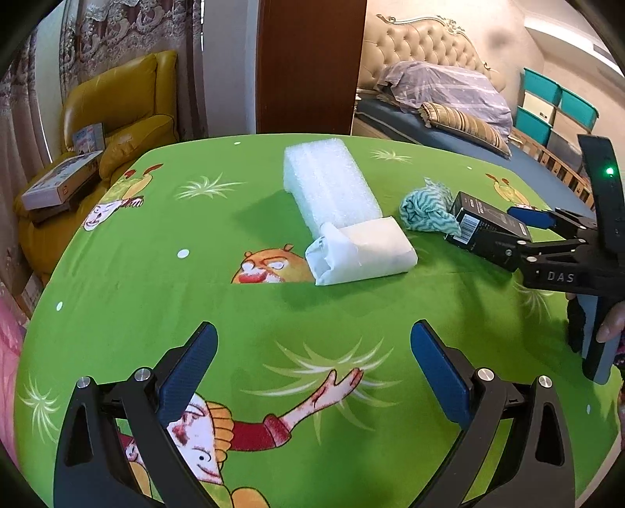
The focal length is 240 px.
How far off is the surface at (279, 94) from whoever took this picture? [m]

0.516

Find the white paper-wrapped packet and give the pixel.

(363, 250)

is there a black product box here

Yep

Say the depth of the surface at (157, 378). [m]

0.064

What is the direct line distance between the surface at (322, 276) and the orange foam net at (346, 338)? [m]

Not in frame

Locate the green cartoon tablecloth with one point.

(149, 281)

